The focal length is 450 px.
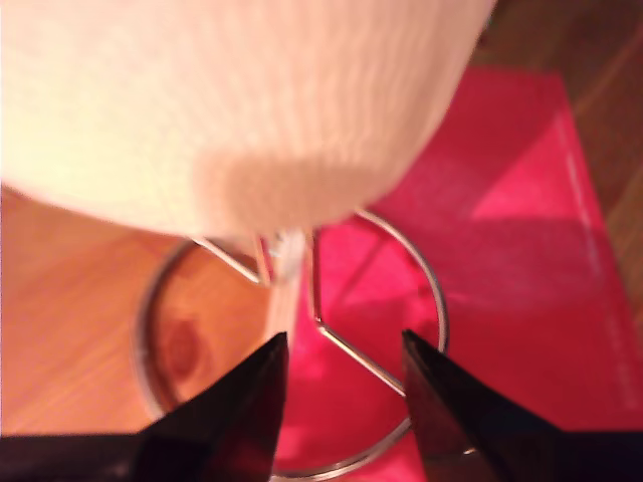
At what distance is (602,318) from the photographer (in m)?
0.222

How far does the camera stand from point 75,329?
8.16 inches

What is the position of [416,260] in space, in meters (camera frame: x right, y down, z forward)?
(0.045, 0.007, 0.231)

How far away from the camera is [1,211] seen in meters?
0.240

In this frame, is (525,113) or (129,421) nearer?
(129,421)

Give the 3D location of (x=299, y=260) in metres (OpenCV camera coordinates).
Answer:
(-0.015, 0.007, 0.230)

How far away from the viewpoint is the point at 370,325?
0.213 meters

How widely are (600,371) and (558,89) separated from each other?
0.201m

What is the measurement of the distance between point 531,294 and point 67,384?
8.55 inches

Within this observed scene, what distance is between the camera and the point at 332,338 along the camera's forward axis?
0.208 meters

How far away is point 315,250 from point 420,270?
5.4cm

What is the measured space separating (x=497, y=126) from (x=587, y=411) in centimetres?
17.7

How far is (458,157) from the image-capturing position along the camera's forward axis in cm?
27.7

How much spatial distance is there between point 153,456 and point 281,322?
0.507 ft

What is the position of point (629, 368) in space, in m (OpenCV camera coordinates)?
(0.138, 0.056, 0.208)

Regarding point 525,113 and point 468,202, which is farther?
point 525,113

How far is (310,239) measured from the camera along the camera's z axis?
0.237 m

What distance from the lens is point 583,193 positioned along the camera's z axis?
10.47 inches

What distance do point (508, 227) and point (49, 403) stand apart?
0.235 meters

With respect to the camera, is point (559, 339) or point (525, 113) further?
point (525, 113)

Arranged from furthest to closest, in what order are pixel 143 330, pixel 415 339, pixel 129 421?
pixel 143 330 > pixel 129 421 > pixel 415 339

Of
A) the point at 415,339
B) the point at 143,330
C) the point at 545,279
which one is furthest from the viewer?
the point at 545,279

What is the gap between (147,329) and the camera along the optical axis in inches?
8.20
